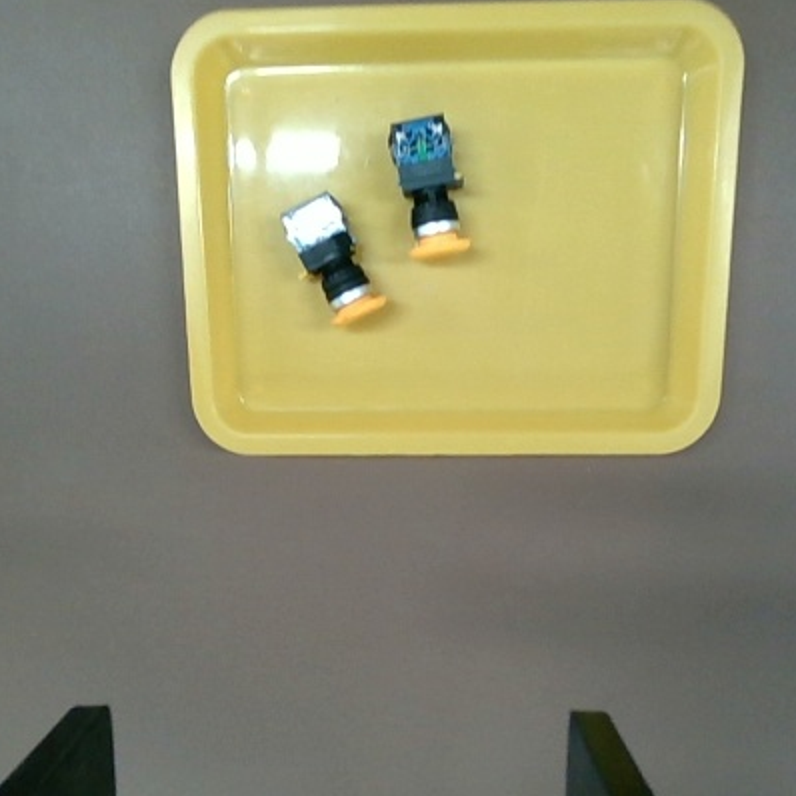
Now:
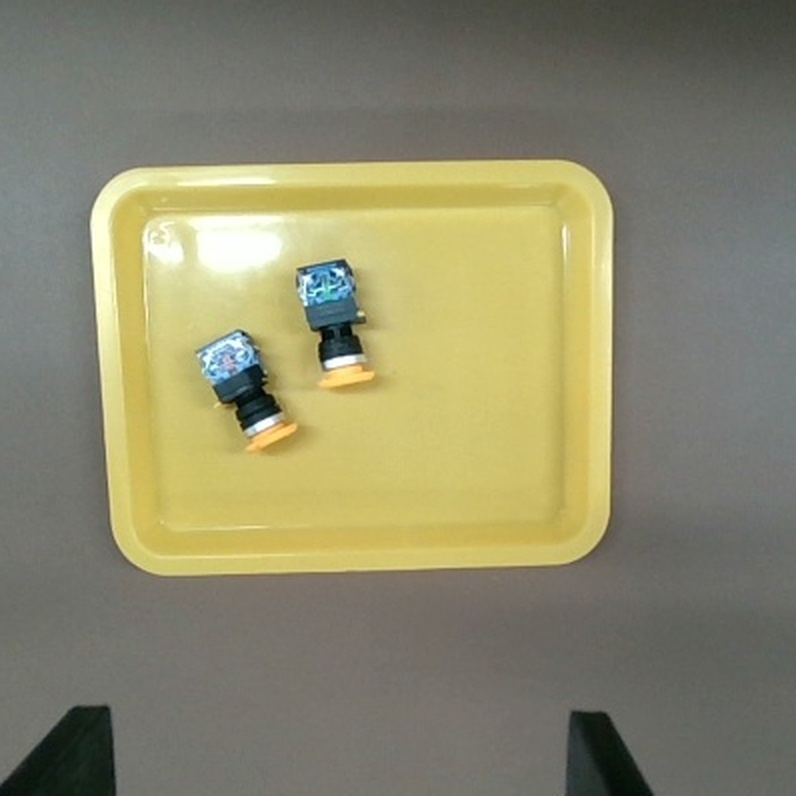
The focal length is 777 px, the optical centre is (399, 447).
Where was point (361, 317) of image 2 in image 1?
[457, 179]
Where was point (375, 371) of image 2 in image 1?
[470, 240]
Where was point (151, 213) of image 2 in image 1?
[235, 64]
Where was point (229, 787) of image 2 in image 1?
[307, 672]
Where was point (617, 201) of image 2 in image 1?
[748, 47]
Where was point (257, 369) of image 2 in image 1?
[345, 236]
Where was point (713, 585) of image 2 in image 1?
out of view
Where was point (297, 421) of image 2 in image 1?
[385, 294]
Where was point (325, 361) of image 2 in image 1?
[417, 227]
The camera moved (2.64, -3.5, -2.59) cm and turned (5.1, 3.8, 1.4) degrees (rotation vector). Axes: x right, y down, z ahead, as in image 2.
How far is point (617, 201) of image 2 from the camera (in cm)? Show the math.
Same point in image 1: (748, 47)
Lens distortion: small
Corrected for the turn = (748, 47) rotated by (-5.1, -3.8, -1.4) degrees = (667, 133)
Shift in y = 133 − 201 = -68 px
Pixels from centre = 133 − 447 = -314 px
Depth = (focal length × move down − pixels from centre × move ahead) ÷ shift = (777 × (-3.5) − (-314) × (-2.59)) ÷ (-68) = (-2719.5 − 813.26) ÷ (-68) = -3532.76 ÷ (-68) = 52.0 cm
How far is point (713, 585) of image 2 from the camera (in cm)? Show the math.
Same point in image 1: out of view, so can't triangulate
Estimated depth ≈ 55.4 cm
